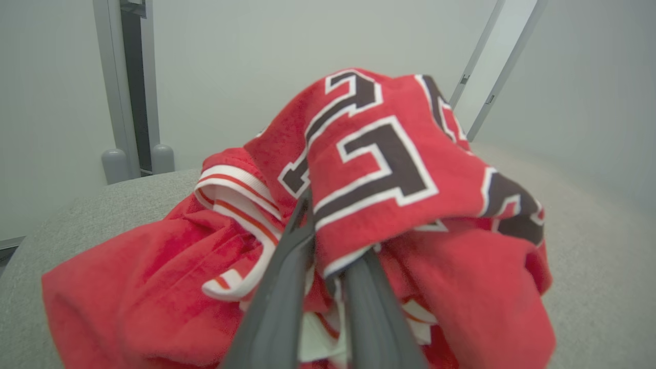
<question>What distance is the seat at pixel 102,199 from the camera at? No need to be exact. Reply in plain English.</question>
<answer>The distance between the camera and the seat at pixel 102,199 comes out to 9 inches.</answer>
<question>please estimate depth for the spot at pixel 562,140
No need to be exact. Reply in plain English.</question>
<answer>Along the camera's viewing axis, the spot at pixel 562,140 is 30 inches out.</answer>
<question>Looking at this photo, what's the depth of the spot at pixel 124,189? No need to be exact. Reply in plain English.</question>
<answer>The spot at pixel 124,189 is at a depth of 10 inches.</answer>
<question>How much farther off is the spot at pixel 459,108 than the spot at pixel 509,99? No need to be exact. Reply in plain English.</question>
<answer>Seen from the camera, the spot at pixel 459,108 lies further off than the spot at pixel 509,99 by about 6 inches.</answer>
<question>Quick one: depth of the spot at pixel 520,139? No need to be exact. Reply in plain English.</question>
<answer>The spot at pixel 520,139 lies at roughly 34 inches from the camera.</answer>
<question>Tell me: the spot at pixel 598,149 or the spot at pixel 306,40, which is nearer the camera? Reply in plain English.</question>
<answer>Looking at the spot at pixel 598,149 and the spot at pixel 306,40, what sits nearer the lens is the spot at pixel 306,40.</answer>
